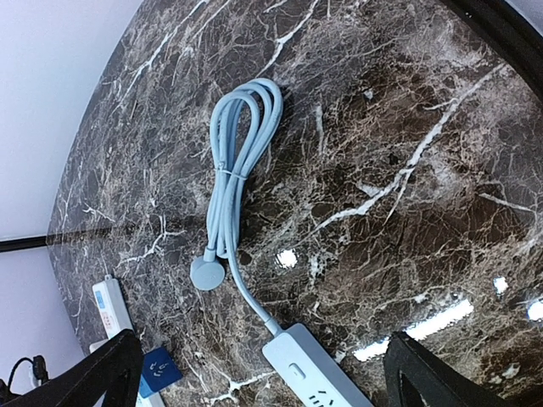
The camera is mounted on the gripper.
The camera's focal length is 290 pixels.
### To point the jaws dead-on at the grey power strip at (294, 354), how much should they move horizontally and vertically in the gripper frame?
2.7 centimetres right; 13.2 centimetres down

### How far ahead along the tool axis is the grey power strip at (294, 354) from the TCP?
about 9.1 centimetres

